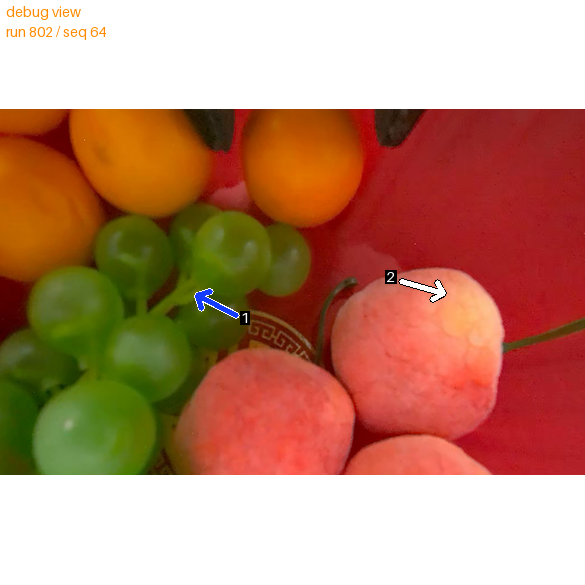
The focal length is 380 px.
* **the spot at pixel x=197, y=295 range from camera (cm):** 10
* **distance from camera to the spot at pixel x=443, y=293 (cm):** 9
